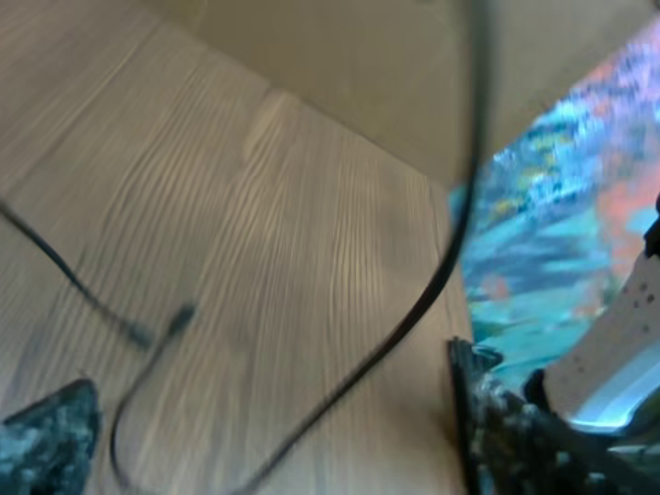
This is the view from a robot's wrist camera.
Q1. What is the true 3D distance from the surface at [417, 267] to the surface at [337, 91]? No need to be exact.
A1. 360 millimeters

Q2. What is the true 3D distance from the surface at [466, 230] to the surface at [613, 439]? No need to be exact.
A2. 721 millimeters

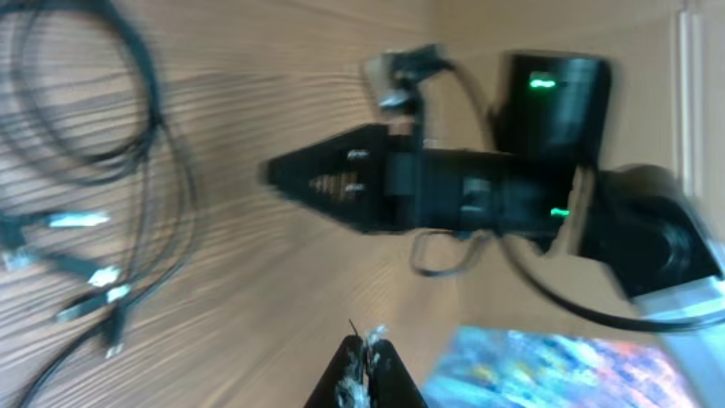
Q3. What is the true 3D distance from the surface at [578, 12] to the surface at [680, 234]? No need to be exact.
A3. 673 millimeters

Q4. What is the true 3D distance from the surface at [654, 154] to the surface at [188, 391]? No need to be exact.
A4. 817 millimeters

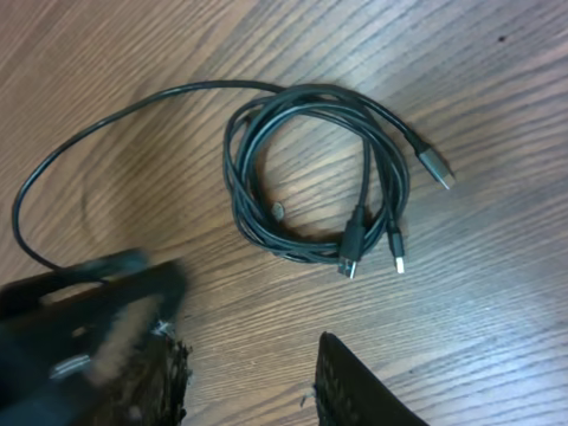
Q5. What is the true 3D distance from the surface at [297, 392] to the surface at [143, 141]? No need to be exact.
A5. 254 millimeters

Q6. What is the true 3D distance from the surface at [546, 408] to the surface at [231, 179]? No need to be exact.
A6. 275 millimeters

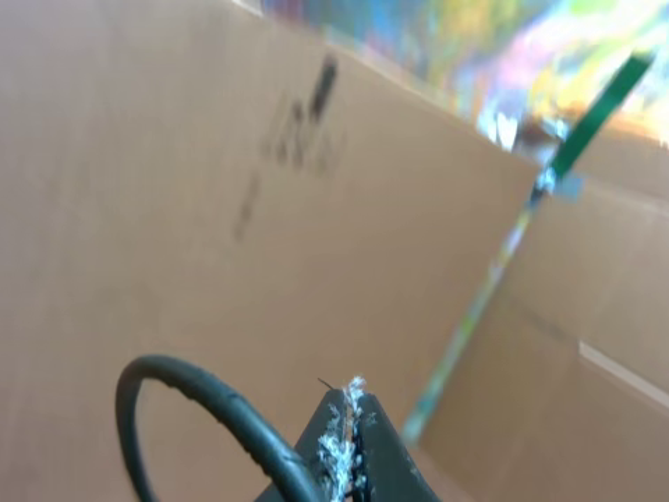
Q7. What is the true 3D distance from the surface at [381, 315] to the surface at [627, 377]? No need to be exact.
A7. 489 millimeters

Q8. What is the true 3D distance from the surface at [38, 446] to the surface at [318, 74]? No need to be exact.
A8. 515 millimeters

